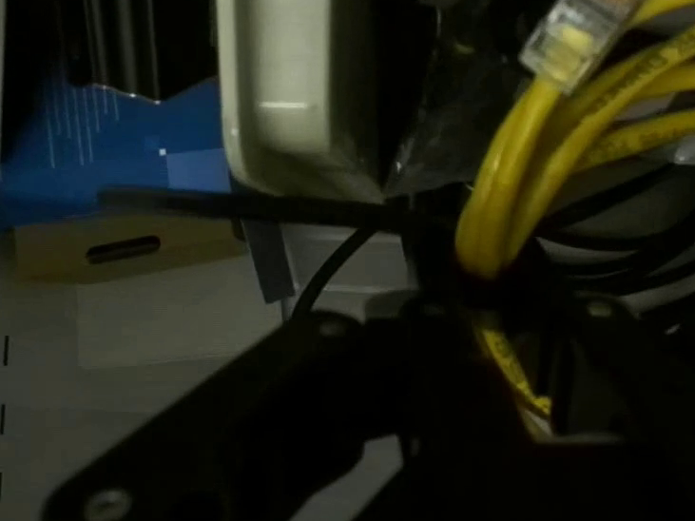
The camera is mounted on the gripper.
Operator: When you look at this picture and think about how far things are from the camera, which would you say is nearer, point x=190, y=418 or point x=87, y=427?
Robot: point x=190, y=418
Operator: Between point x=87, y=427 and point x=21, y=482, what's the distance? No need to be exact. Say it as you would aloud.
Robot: five centimetres
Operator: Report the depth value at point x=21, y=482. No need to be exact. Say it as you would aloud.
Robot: forty centimetres
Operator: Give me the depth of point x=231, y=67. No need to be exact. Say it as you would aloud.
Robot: twelve centimetres
